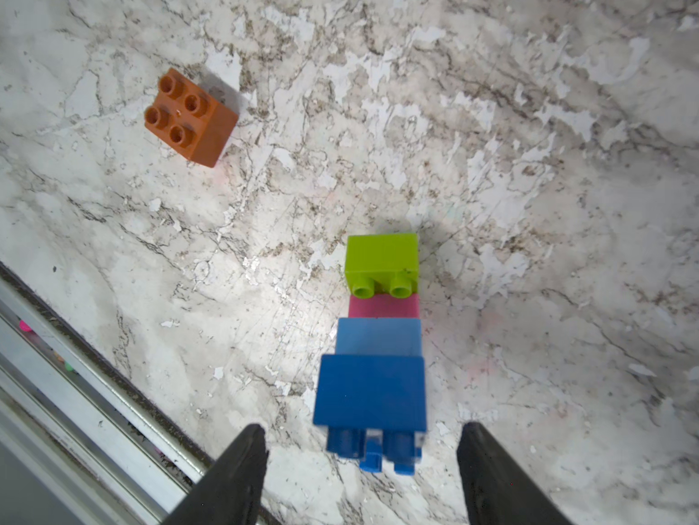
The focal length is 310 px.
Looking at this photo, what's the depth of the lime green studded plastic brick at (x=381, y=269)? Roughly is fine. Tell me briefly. Depth: 13 cm.
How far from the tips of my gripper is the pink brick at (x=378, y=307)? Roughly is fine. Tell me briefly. Around 5 cm, I'd say.
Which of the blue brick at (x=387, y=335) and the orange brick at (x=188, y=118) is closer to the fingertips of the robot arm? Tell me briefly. The answer is the blue brick.
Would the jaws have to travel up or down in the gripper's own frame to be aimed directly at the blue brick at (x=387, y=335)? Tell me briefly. Shift up.
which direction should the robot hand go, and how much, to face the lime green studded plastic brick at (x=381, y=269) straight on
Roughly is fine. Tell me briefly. 1 cm right and 3 cm up, roughly.
